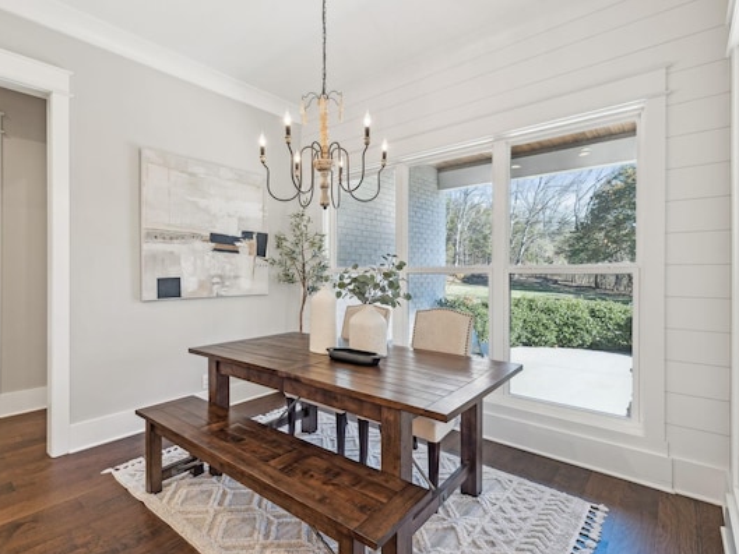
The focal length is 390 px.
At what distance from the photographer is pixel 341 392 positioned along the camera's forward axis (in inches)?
67.9

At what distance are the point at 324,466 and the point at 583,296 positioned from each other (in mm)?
2067

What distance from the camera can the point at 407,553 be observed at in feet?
4.64

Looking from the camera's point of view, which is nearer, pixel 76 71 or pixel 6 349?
pixel 76 71

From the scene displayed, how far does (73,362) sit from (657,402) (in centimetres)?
384

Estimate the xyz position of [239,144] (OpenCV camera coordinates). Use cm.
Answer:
(-127, -129, 374)

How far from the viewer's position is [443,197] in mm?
3436

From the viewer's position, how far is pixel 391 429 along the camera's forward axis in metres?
1.62

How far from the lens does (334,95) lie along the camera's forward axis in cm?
389

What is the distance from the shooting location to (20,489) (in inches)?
86.6

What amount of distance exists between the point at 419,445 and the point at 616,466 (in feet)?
4.07

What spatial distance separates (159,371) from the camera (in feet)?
10.6

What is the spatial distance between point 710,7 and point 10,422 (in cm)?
572

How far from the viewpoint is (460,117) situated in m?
3.16

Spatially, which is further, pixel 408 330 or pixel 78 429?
pixel 408 330

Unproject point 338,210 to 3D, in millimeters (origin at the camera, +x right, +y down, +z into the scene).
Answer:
(-343, -734, 4238)

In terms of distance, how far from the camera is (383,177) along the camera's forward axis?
12.6 ft

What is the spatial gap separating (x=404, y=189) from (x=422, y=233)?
46 cm

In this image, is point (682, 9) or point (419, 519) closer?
point (419, 519)

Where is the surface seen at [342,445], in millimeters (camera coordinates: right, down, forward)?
(-180, 1114, 2573)

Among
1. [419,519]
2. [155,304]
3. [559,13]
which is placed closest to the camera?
[419,519]

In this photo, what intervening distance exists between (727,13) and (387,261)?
2.63 meters

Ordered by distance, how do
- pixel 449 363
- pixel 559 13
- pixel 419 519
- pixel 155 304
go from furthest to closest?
pixel 155 304
pixel 559 13
pixel 449 363
pixel 419 519
